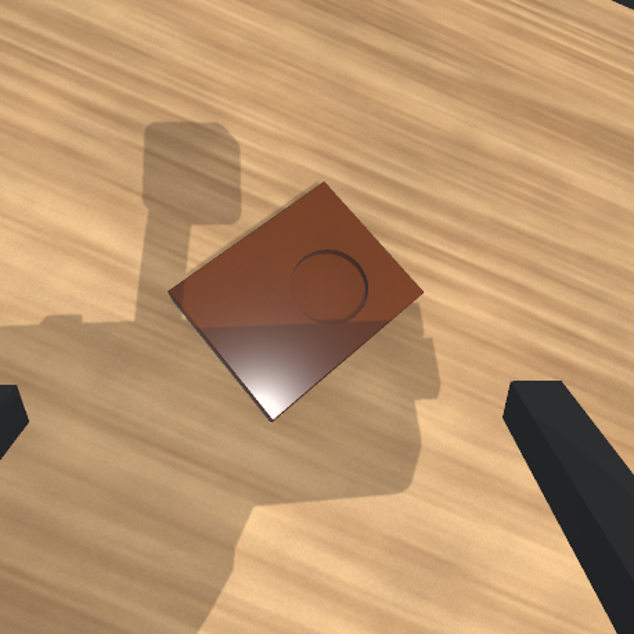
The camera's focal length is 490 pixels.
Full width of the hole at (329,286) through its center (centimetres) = 3
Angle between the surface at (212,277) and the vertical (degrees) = 90
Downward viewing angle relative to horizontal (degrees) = 73
